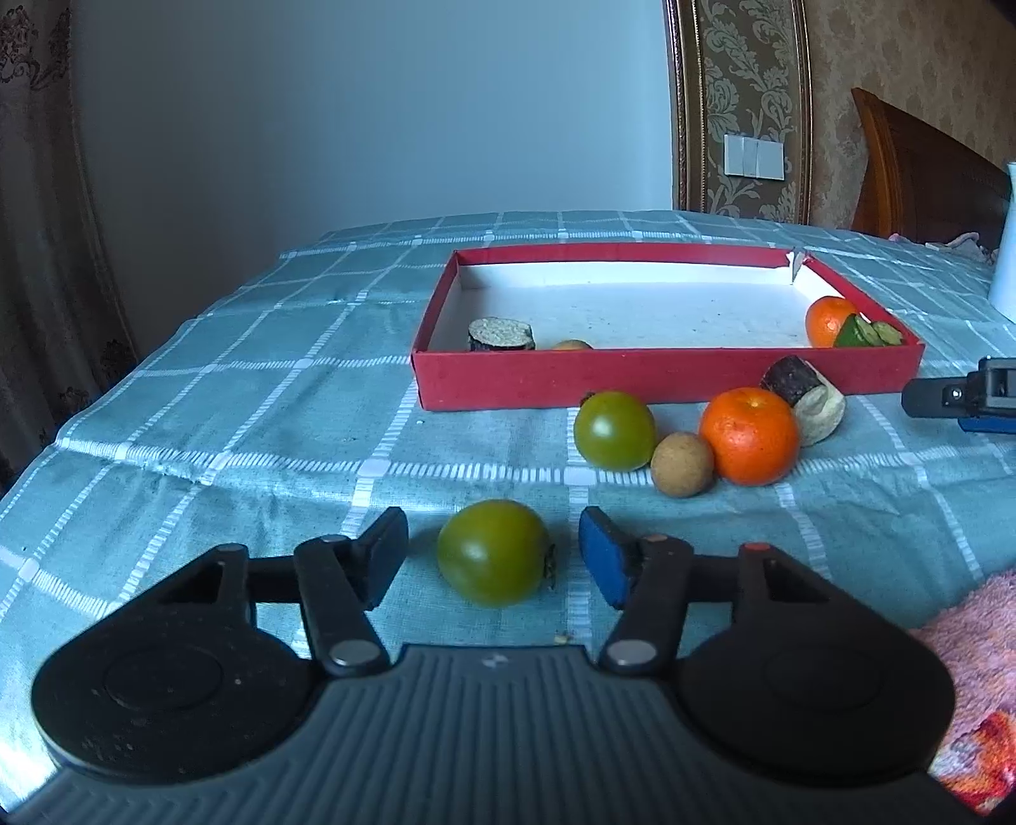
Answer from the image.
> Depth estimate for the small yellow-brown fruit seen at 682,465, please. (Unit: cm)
Approx. 16.7 cm
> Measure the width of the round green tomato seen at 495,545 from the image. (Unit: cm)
Approx. 3.3 cm
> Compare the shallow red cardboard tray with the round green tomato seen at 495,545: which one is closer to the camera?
The round green tomato
